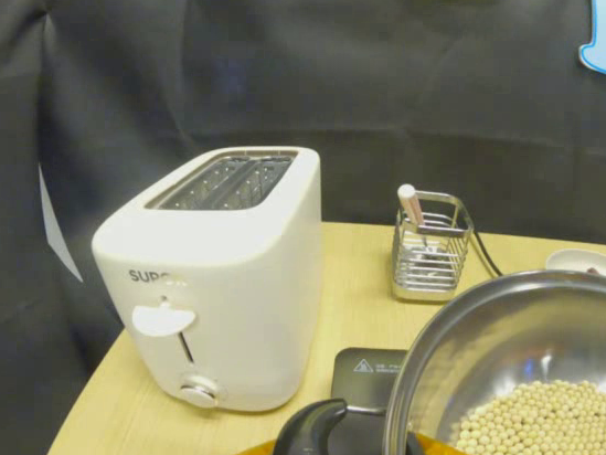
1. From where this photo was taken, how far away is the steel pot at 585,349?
Roughly 0.178 meters.
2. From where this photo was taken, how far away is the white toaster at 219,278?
Roughly 0.178 meters.
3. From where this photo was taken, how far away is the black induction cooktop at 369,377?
Roughly 0.212 meters.
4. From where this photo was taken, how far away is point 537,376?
Roughly 0.180 meters.
